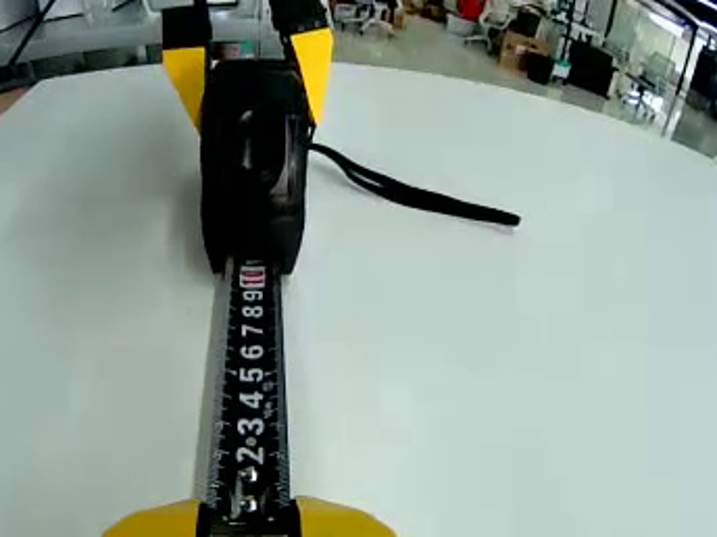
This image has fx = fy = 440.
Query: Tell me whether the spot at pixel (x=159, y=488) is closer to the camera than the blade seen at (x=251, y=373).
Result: Yes
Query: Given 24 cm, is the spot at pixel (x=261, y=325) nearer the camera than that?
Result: Yes
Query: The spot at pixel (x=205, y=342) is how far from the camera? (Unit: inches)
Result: About 6.5 in
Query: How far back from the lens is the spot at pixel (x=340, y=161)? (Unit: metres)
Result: About 0.278 m
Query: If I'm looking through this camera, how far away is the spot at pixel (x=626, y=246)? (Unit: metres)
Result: About 0.292 m
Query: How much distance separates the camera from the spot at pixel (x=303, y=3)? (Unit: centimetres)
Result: About 18.8 cm
